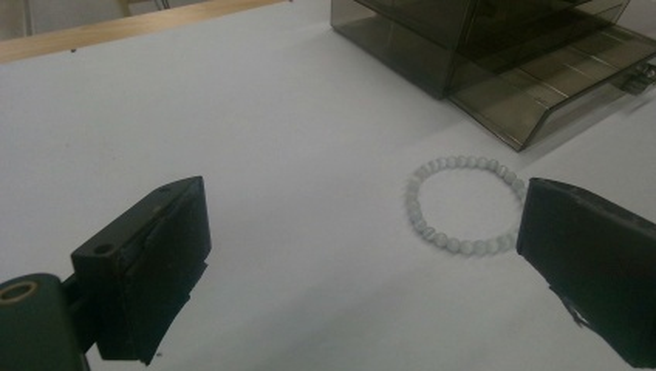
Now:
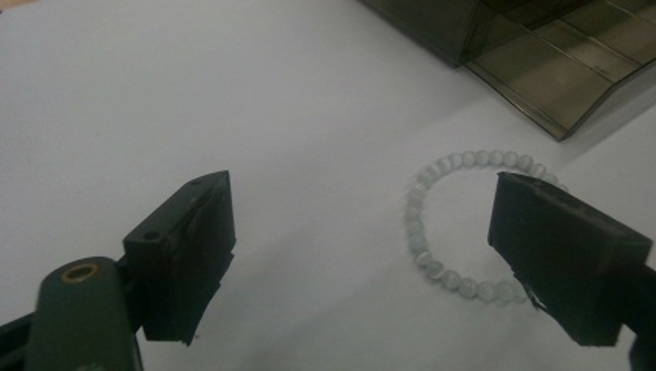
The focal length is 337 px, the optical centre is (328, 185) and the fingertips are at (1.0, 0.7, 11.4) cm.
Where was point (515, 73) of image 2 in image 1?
[486, 104]
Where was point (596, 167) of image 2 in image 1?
[545, 169]
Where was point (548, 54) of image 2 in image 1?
[510, 92]
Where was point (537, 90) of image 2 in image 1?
[501, 116]
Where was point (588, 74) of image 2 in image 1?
[537, 105]
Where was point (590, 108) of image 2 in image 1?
[535, 127]
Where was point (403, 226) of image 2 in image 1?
[403, 207]
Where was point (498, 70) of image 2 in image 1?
[473, 102]
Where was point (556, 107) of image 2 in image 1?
[515, 128]
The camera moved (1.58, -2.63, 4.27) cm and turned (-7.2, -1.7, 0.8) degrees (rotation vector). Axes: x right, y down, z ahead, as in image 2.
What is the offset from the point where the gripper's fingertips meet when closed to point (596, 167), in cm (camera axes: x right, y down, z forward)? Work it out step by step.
Same point in image 1: (545, 169)
Lens distortion: small
With the camera's turn undone = (545, 169) rotated by (7.2, 1.7, -0.8) degrees = (562, 122)
Disparity in y = 122 - 167 = -45 px
Pixels from centre = 122 - 185 = -63 px
Depth = (focal length * move down - pixels from centre * move ahead) / disparity = (337 * (-2.63) - (-63) * 4.27) / (-45) = (-886.31 - (-269.01)) / (-45) = -617.3 / (-45) = 13.7 cm
Right of the camera = (x - centre x) * depth / focal length = (596 - 328) * 13.7 / 337 = 10.9 cm
Down from the camera = (y - centre y) * depth / focal length = (167 - 185) * 13.7 / 337 = -0.7 cm
From the fingertips = (right, down, depth) - fingertips = (10.9, -0.7, 13.7) - (1.0, 0.7, 11.4) = (9.9, -1.4, 2.3) cm
Would the fingertips close on that exact spot? no
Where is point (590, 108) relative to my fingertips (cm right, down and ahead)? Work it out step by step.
Same point in image 1: (535, 127)
Lens distortion: small
With the camera's turn undone = (535, 127) rotated by (7.2, 1.7, -0.8) degrees = (555, 77)
Disparity in x = 555 - 590 = -35 px
Pixels from centre = 555 - 328 = 227 px
Depth = (focal length * move right - pixels from centre * move ahead) / disparity = (337 * 1.58 - 227 * 4.27) / (-35) = (532.46 - 969.29) / (-35) = -436.83 / (-35) = 12.5 cm
Right of the camera = (x - centre x) * depth / focal length = (590 - 328) * 12.5 / 337 = 9.7 cm
Down from the camera = (y - centre y) * depth / focal length = (108 - 185) * 12.5 / 337 = -2.9 cm
From the fingertips = (right, down, depth) - fingertips = (9.7, -2.9, 12.5) - (1.0, 0.7, 11.4) = (8.7, -3.6, 1.1) cm
Would the fingertips close on that exact spot? no
